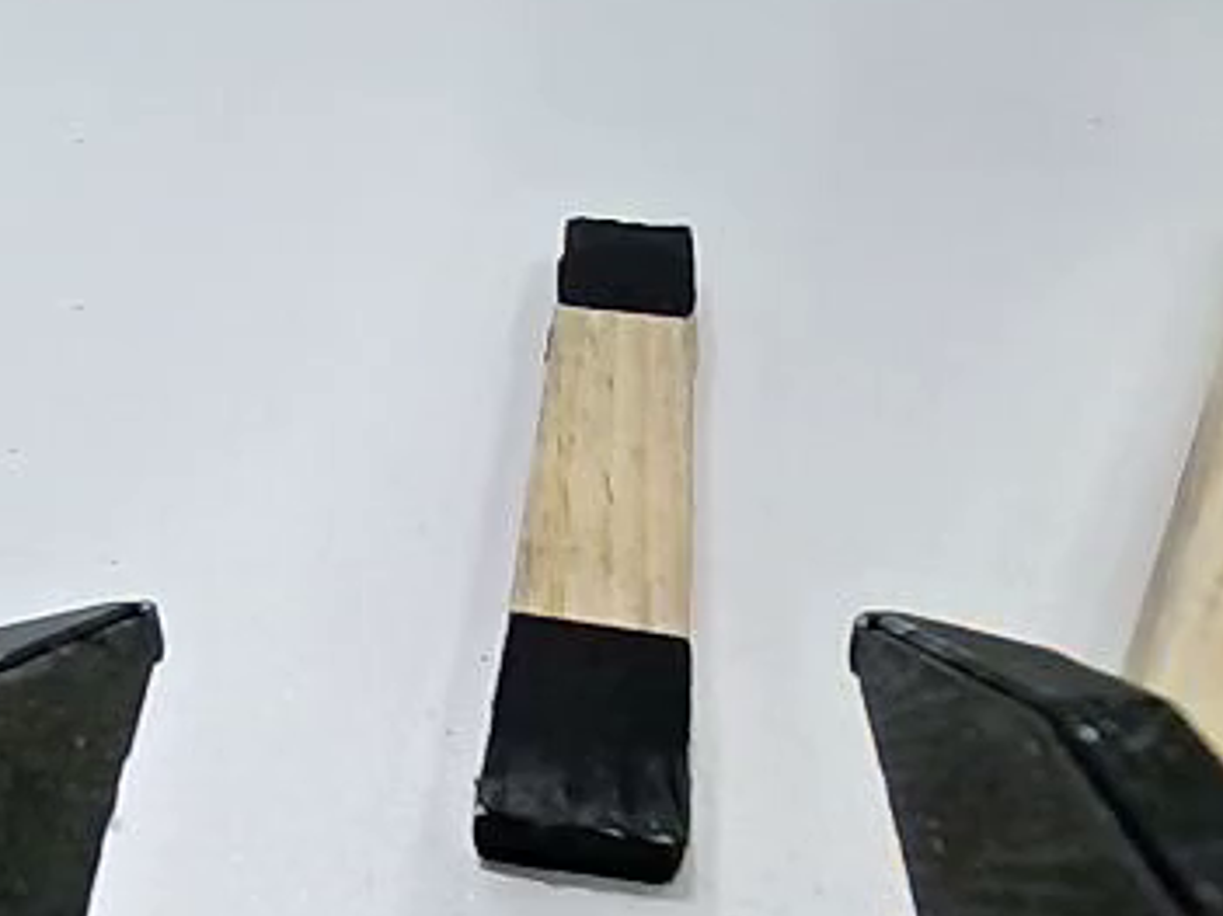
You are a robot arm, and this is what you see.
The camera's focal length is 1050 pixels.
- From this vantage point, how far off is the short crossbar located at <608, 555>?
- 15.9 cm
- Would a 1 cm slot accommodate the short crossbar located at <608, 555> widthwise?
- No
